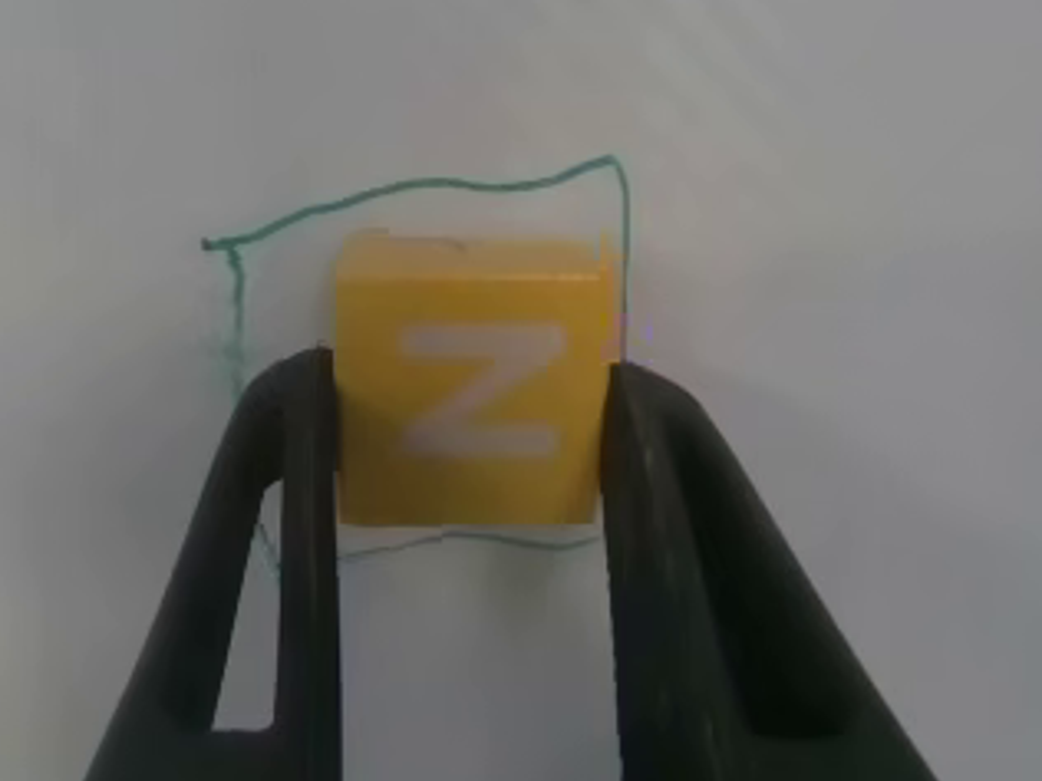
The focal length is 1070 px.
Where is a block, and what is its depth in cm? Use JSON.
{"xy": [473, 344], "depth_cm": 11.5}
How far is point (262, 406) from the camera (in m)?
0.11
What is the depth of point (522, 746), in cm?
15.7
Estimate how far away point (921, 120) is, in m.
0.12
